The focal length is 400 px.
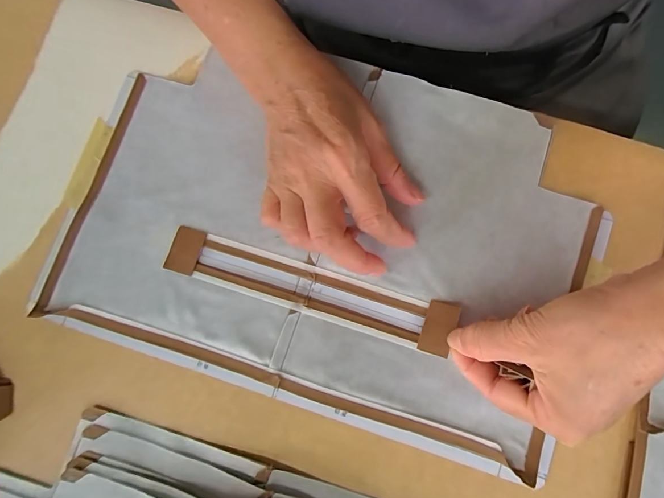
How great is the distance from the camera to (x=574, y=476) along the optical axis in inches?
9.53

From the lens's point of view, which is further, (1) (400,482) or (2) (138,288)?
(2) (138,288)

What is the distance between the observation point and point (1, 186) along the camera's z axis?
0.331 m

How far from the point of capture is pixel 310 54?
0.252m

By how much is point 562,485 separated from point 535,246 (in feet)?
0.510

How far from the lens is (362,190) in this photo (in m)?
0.234

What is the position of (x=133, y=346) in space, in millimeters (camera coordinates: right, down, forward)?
(-132, 66, 292)

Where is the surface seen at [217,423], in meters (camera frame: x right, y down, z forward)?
(-0.073, 0.115, 0.278)

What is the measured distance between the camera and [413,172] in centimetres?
28.1

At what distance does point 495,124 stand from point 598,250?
4.53 inches

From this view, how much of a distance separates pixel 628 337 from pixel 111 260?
31.8 centimetres

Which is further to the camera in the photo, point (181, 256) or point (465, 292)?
point (181, 256)

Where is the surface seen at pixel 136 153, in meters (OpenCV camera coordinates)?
(-0.142, -0.071, 0.313)

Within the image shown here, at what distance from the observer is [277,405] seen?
27.5cm

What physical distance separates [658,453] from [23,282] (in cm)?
43.8

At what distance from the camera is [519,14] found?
0.210 m

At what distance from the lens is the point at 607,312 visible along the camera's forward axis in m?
0.170

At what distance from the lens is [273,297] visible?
28.3 centimetres

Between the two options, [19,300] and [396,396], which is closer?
[396,396]

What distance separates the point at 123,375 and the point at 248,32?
24.3 cm

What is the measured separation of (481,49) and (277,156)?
0.154m
